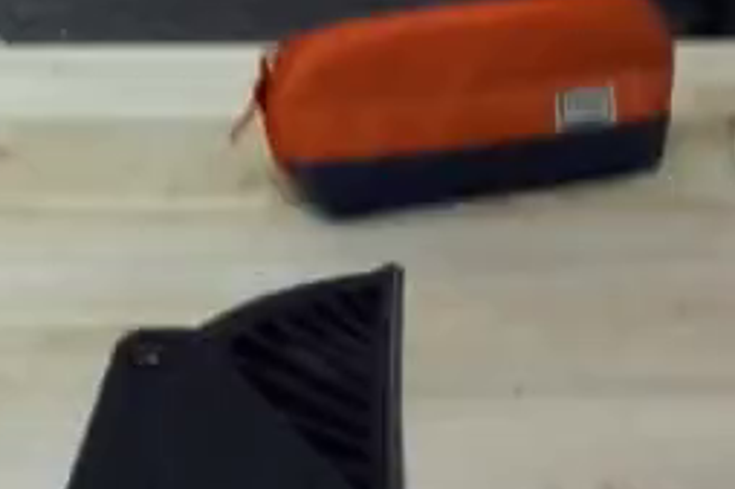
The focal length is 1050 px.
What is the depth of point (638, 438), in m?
0.47
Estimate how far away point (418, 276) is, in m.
0.55
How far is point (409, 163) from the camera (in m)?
0.57
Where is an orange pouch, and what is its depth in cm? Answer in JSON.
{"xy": [496, 94], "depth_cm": 57.0}
